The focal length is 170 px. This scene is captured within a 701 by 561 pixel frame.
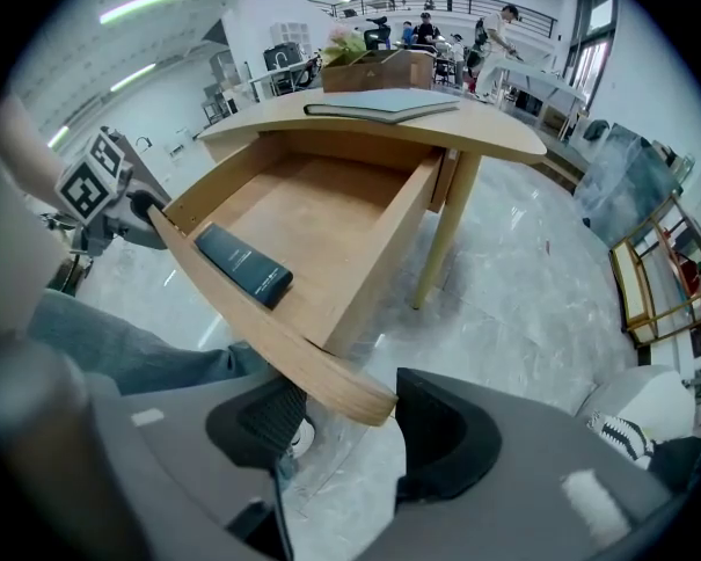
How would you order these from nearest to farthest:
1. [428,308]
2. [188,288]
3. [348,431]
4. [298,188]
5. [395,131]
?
[395,131]
[298,188]
[348,431]
[428,308]
[188,288]

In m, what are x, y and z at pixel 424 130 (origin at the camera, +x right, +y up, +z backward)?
(0.070, 0.144, -0.130)

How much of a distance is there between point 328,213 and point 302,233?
0.041m

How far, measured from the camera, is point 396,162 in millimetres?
240

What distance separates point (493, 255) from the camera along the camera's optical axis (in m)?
0.562

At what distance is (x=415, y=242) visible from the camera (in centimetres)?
61.4

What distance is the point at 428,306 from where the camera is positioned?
498mm

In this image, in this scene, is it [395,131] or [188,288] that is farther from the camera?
[188,288]

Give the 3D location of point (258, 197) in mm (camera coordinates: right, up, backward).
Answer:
(-140, 127, -236)

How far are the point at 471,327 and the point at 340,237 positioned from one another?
1.602ft

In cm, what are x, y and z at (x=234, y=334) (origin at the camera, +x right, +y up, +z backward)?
(-38.5, -17.8, -50.4)

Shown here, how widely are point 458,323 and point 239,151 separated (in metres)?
0.667

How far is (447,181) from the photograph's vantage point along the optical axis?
0.658ft

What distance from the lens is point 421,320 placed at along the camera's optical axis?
48.0 centimetres

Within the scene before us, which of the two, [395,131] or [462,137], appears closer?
[462,137]

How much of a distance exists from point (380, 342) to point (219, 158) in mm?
765

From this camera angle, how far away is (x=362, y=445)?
338 mm

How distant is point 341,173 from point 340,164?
1.90 inches

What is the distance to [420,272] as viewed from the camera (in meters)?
0.556

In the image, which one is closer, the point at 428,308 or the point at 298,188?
the point at 298,188

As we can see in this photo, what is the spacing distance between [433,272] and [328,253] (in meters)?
0.281

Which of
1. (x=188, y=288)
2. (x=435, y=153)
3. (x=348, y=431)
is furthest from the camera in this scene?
(x=188, y=288)

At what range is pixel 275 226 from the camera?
217mm
